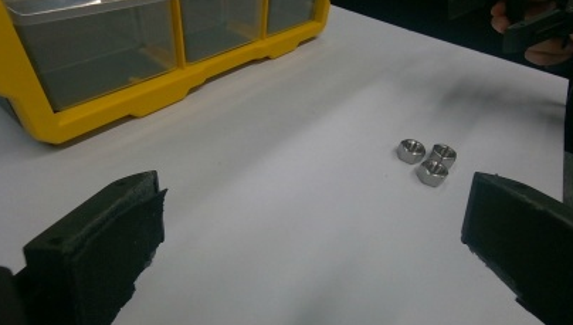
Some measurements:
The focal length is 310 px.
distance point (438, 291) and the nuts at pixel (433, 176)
9.7 centimeters
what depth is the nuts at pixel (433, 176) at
25.4 centimeters
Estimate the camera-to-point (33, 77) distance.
19.7 centimeters
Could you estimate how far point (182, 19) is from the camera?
27.6 centimeters
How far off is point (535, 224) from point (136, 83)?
28.9 centimeters
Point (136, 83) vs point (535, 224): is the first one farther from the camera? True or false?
True
